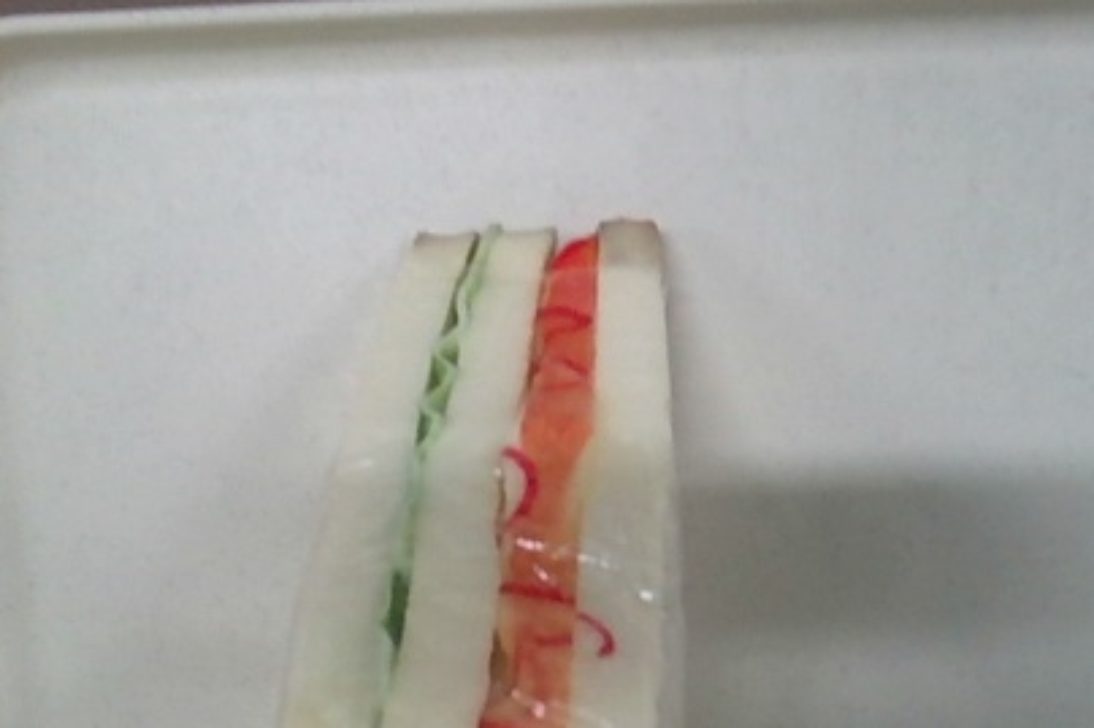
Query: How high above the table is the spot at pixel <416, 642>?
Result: 7.5 centimetres.
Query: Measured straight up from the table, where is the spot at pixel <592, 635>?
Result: 7.3 centimetres.
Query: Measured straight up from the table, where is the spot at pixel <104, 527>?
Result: 0.0 centimetres.
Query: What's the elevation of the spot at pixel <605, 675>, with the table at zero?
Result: 7.6 centimetres.
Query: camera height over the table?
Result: 20.4 centimetres.
